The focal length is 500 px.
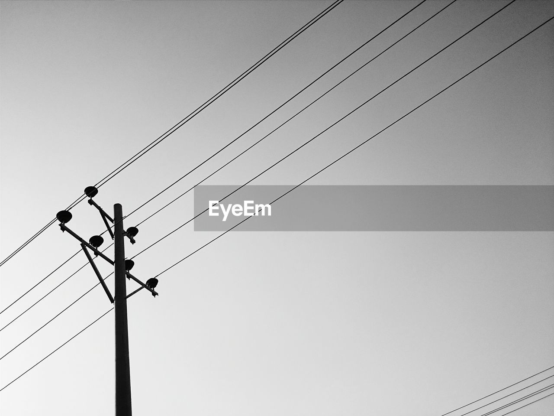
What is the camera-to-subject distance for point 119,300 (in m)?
7.83

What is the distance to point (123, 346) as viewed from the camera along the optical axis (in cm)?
735

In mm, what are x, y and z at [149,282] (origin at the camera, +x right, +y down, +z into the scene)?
(-2364, 1372, 9289)

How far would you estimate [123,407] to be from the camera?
22.1 ft

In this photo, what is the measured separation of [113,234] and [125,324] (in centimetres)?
224

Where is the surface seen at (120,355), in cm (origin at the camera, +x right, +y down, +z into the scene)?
(-227, 212, 726)

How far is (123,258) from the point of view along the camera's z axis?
8.45 metres

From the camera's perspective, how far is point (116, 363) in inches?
283

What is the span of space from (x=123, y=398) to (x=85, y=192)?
4084 millimetres

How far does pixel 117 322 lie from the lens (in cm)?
757

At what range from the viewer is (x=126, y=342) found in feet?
24.5

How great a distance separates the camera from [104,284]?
27.5ft

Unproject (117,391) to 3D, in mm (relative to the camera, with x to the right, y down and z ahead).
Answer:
(-2189, 2516, 6914)

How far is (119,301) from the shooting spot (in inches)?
307
